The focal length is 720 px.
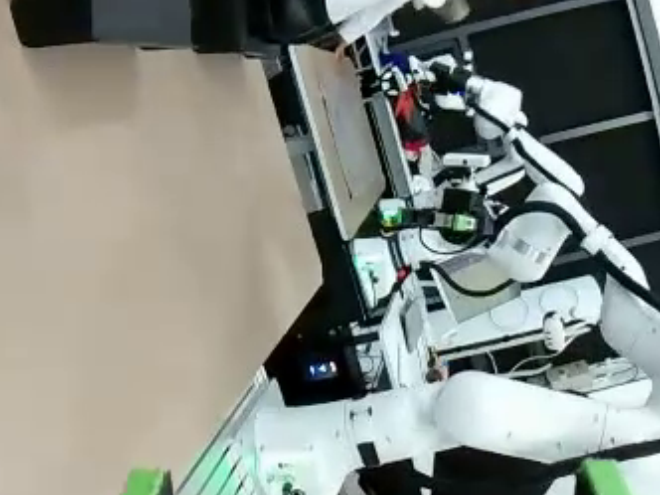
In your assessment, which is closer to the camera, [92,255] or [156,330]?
[92,255]

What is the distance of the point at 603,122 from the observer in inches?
173.28

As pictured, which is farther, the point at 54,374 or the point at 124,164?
the point at 124,164

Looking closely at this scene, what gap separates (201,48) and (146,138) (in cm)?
24.3

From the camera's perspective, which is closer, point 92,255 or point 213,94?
point 92,255

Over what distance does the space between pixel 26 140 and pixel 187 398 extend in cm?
27.7

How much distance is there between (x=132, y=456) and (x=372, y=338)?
1.68 metres

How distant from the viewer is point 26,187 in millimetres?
475

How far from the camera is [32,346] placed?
43.9 centimetres

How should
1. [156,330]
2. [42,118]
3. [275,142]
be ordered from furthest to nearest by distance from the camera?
[275,142]
[156,330]
[42,118]

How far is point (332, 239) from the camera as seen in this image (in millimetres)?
2083

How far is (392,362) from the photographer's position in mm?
2226

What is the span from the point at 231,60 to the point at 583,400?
70.8 cm

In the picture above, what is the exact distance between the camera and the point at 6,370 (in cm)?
40.7

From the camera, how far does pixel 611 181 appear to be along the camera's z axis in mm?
4462

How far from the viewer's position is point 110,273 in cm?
56.2

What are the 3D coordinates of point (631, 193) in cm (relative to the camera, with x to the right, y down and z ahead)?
(196.5, -36.7, 443.6)

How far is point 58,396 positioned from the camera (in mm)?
452

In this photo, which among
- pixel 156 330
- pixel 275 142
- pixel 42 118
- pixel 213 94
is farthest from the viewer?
pixel 275 142

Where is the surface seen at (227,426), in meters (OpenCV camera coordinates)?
(-0.149, 0.256, 1.009)

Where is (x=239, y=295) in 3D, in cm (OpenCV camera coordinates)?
(-10.5, 5.5, 83.2)

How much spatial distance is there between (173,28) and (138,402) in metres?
0.34

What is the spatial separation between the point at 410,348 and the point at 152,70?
192.9 cm
